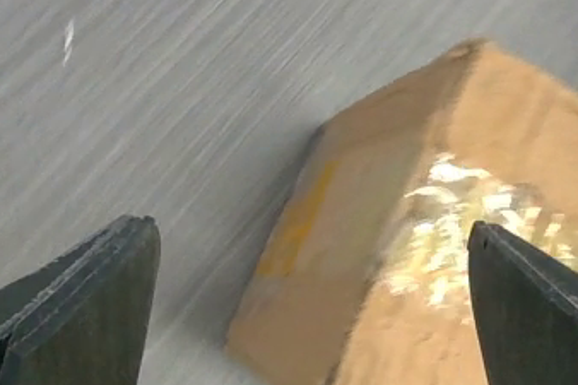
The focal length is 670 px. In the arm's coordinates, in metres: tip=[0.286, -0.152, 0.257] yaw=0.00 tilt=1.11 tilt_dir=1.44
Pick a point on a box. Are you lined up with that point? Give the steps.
Box: at (353, 319)
Going straight down, the gripper lands at: (206, 274)
Error right in the image ≈ 0.031 m
Error up in the image ≈ -0.021 m
Image right, in the arm's axes = (cos(yaw), sin(yaw)) = (cos(0.00), sin(0.00)) = (1.000, 0.000)
Image up, in the arm's axes = (-sin(yaw), cos(yaw)) = (0.000, 1.000)
Move = error right × image right + error up × image up = 0.031 × (1.000, 0.000) + (-0.021) × (0.000, 1.000) = (0.031, -0.021) m
New position = tip + move = (0.286, -0.152) + (0.031, -0.021) = (0.317, -0.173) m
Distance to move = √(0.031² + (-0.021)²) = 0.037 m
Lined up (within 0.02 m)? 0.037 ≥ 0.02, so no
